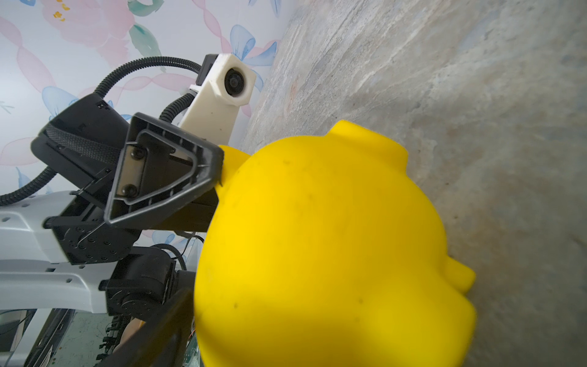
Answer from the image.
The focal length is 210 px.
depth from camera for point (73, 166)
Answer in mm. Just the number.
171
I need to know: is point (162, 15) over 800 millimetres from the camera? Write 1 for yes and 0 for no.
0
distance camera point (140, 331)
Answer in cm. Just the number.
6.4
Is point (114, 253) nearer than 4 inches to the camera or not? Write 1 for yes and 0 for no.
0
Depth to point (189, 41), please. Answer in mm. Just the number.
468
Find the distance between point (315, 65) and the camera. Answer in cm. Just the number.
28.1
